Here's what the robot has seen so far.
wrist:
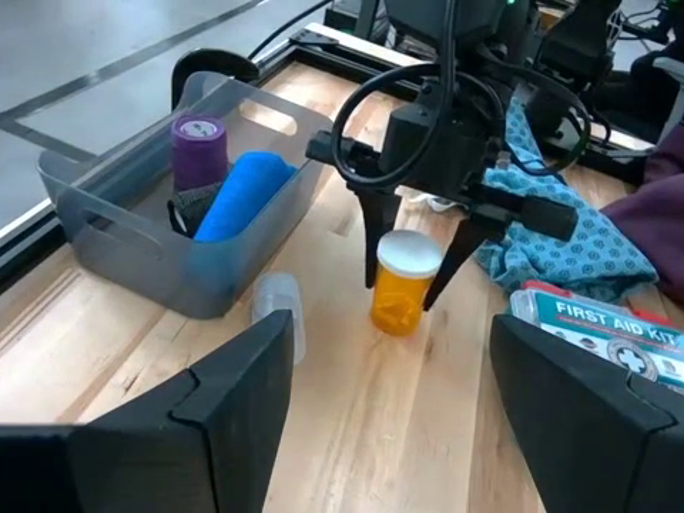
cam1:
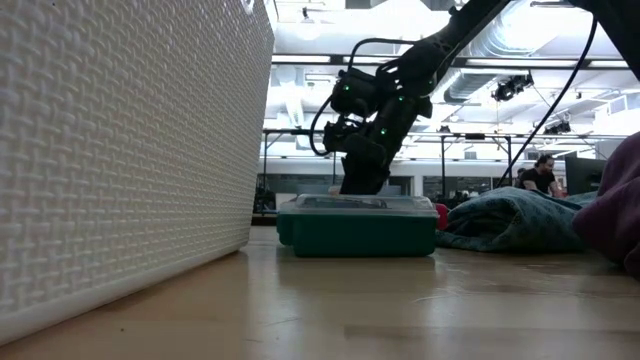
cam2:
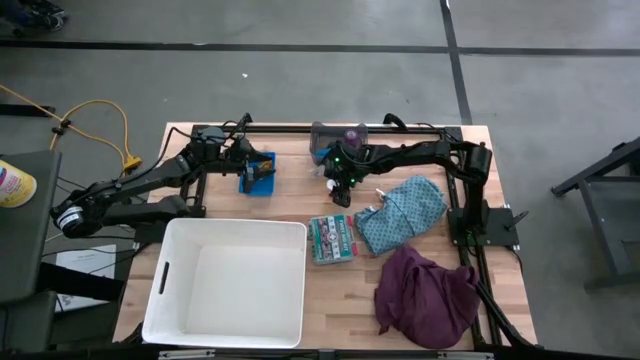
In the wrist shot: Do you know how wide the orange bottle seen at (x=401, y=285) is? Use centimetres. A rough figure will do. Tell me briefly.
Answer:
About 4 cm, judging by the image.
